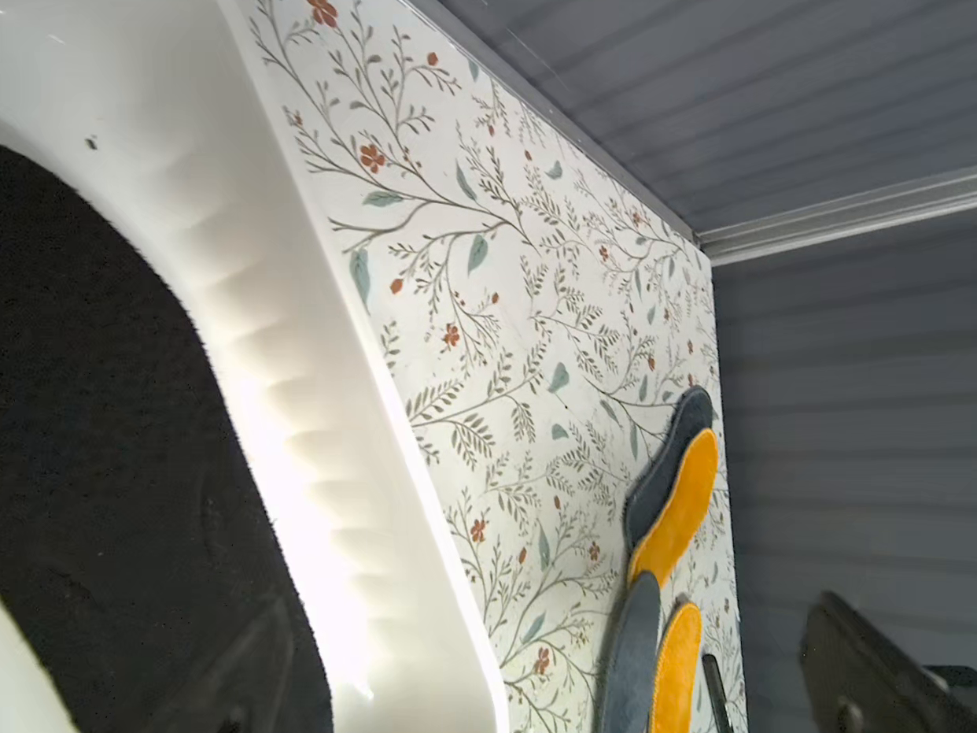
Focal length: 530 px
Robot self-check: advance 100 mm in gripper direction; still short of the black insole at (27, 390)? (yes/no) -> No
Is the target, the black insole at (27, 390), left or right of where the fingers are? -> left
